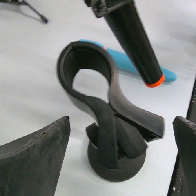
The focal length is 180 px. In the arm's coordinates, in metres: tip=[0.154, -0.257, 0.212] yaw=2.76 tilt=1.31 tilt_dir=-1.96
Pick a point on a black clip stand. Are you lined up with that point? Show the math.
Black clip stand: pixel (112, 122)
Spot straight below the gripper: (121, 120)
Gap right in the image ≈ -0.006 m
Gap up in the image ≈ -0.009 m
Image right, in the arm's axes = (cos(yaw), sin(yaw)) = (cos(2.76), sin(2.76)) = (-0.928, 0.372)
Image up, in the arm's axes = (-sin(yaw), cos(yaw)) = (-0.372, -0.928)
Move = gap right · image right + gap up · image up = -0.006 · (-0.928, 0.372) + (-0.009) · (-0.372, -0.928) = (0.009, 0.006) m
Target = tip + move = (0.154, -0.257) + (0.009, 0.006) = (0.163, -0.251) m
Distance to move = √(0.009² + 0.006²) = 0.011 m
Lined up (within 0.02 m)? 0.011 < 0.02, so yes
